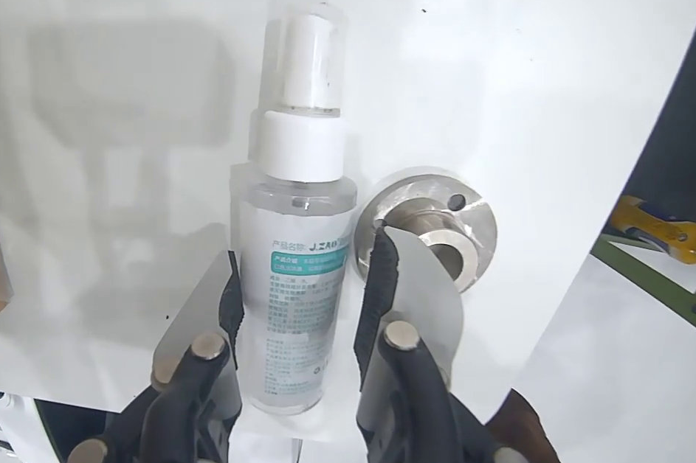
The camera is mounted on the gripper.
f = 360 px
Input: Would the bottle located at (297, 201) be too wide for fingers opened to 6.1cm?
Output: No.
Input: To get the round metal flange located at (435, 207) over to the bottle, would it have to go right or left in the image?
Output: left
